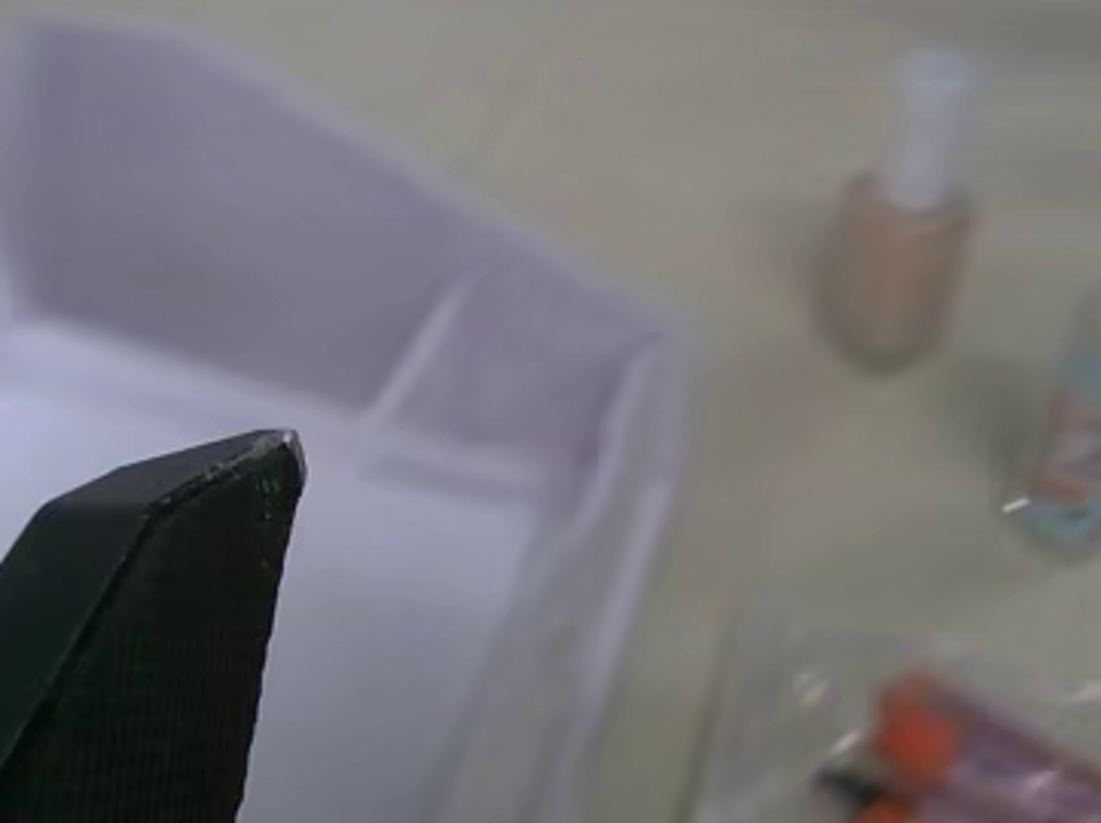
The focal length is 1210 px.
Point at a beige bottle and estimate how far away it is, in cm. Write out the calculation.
Position in the image: (892, 266)
Opposite edges: (845, 192), (972, 224)
Size in the image = sqrt((972 - 845)^2 + (224 - 192)^2) = 131 px
True size ≈ 4.2 cm
Distance from the camera = focal length * true size / size in the image = 1210 * 4.2 / 131 = 38.8 cm
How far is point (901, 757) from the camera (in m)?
0.297
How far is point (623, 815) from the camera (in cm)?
29.2
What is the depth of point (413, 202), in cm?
31.0
